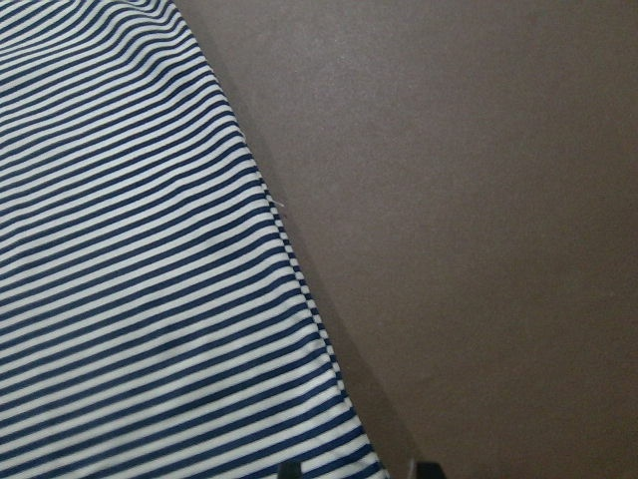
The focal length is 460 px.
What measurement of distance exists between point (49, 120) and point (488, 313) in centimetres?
22.1

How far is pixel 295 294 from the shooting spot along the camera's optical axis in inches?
7.07

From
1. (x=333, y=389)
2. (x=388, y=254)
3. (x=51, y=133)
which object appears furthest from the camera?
(x=51, y=133)

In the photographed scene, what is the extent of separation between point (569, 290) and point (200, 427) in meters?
0.15

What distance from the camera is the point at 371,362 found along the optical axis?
17.4cm

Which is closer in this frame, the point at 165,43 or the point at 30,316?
the point at 30,316

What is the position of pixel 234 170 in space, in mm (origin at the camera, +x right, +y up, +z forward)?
(-37, 30, 201)

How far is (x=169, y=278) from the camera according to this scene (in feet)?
0.62

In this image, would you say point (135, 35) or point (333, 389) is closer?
point (333, 389)

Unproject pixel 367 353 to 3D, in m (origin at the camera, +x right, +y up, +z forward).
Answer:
(0.018, -0.044, 0.175)

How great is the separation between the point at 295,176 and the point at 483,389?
0.373 ft

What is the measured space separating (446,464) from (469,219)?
0.09 meters

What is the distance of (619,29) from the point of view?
203 mm

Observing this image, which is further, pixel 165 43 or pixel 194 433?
pixel 165 43

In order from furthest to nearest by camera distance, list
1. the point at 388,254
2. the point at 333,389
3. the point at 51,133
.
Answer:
1. the point at 51,133
2. the point at 388,254
3. the point at 333,389

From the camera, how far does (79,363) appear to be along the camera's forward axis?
0.606ft

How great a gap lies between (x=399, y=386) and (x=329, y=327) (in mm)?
34

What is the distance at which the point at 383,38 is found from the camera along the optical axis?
0.719 ft

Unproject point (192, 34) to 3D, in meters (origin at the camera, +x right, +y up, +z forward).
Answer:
(-0.063, 0.101, 0.230)

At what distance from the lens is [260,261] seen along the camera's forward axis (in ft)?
0.61

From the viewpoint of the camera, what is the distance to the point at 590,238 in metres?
0.18

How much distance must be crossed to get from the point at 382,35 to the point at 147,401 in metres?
0.19

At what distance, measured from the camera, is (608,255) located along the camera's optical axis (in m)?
0.17
